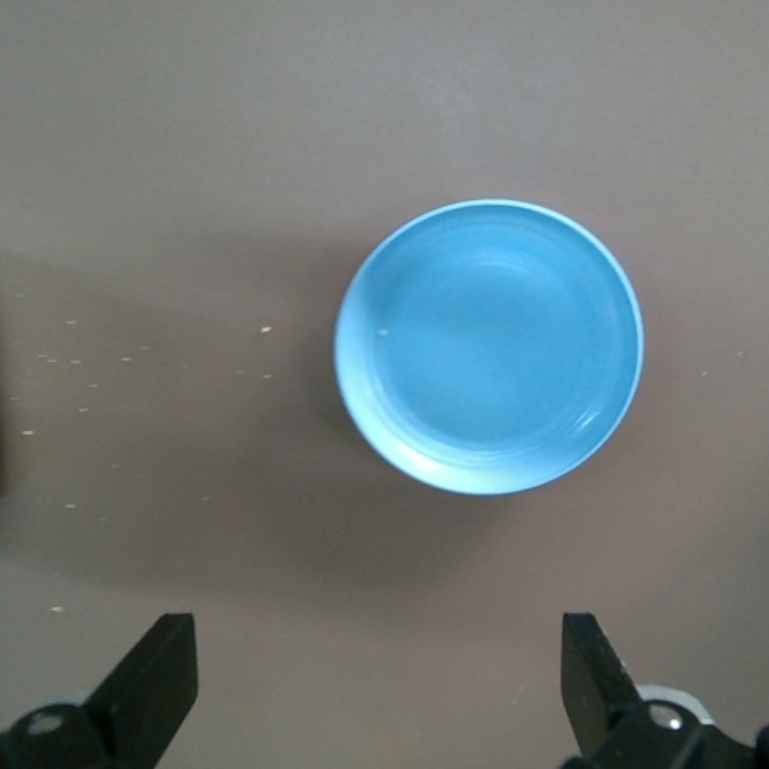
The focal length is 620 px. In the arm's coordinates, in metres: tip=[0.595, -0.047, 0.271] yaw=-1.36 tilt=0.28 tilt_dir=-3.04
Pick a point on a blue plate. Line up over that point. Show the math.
Blue plate: pixel (491, 324)
Spot straight below the gripper: (416, 338)
Offset right in the image ≈ 0.050 m
Offset up in the image ≈ 0.010 m
Image right, in the arm's axes = (cos(yaw), sin(yaw)) = (cos(-1.36), sin(-1.36)) = (0.209, -0.978)
Image up, in the arm's axes = (-sin(yaw), cos(yaw)) = (0.978, 0.209)
Move = offset right × image right + offset up × image up = 0.050 × (0.209, -0.978) + 0.010 × (0.978, 0.209) = (0.020, -0.047) m
New position = tip + move = (0.595, -0.047) + (0.020, -0.047) = (0.615, -0.094) m
Distance to move = √(0.020² + (-0.047)²) = 0.051 m
Lined up before moving (within 0.02 m)? 0.051 ≥ 0.02, so no
